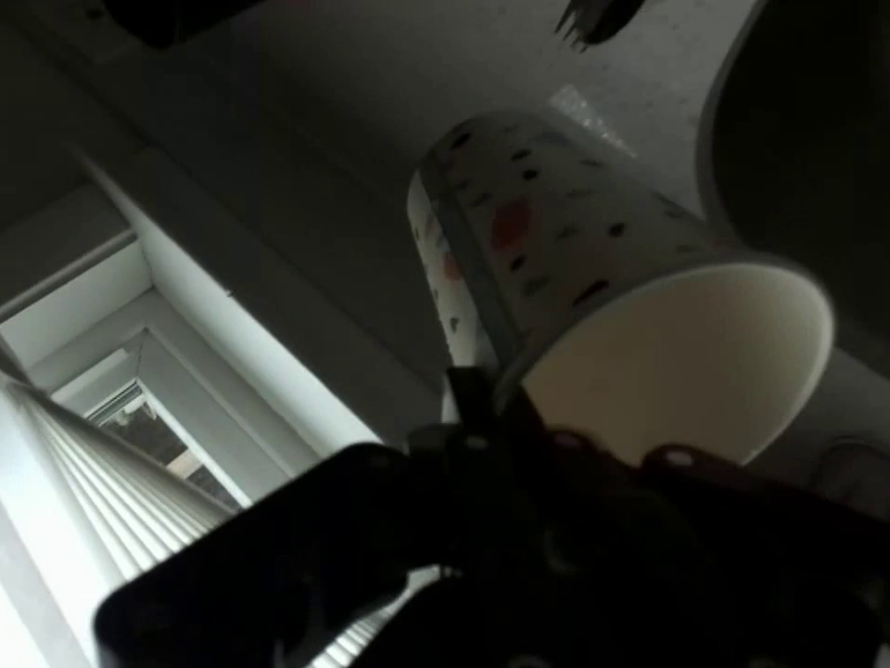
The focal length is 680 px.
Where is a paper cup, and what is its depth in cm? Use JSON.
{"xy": [656, 330], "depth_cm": 19.3}
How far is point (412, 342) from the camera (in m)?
0.484
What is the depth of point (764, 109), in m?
0.399
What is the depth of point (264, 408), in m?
0.525
